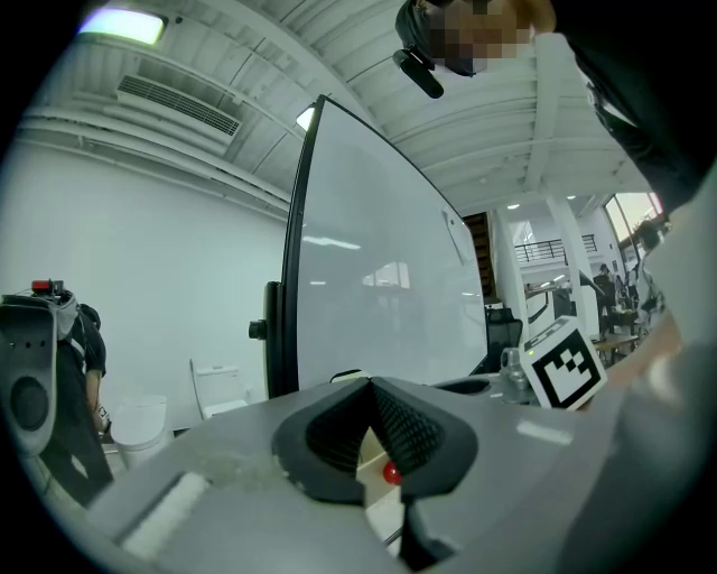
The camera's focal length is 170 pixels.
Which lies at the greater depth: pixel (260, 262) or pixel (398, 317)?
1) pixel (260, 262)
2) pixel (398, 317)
1) pixel (260, 262)

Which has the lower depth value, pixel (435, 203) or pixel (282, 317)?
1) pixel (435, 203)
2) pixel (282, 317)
2) pixel (282, 317)

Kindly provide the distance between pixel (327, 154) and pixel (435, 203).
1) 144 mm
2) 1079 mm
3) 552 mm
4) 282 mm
3) 552 mm

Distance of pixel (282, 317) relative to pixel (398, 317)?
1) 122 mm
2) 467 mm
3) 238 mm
3) 238 mm

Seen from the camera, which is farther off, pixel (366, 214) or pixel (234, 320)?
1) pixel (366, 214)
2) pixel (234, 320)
2) pixel (234, 320)

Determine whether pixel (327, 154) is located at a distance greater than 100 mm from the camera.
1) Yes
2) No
1) Yes

